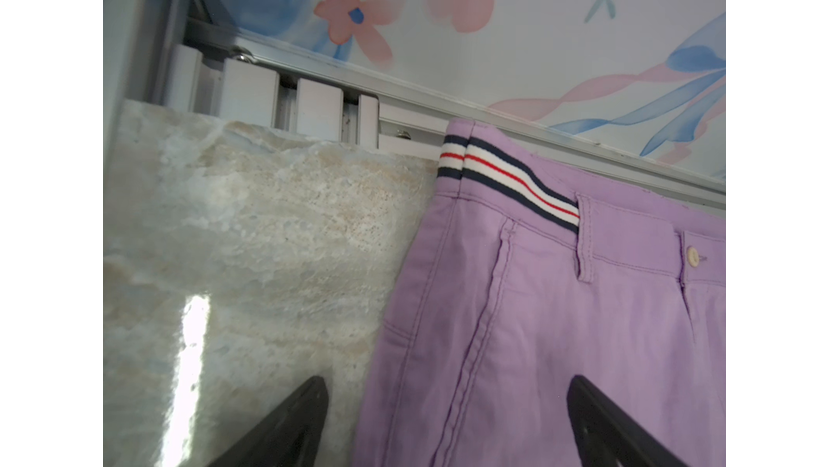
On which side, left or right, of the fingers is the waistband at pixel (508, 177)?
right
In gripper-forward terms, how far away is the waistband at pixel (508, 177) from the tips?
about 69 mm
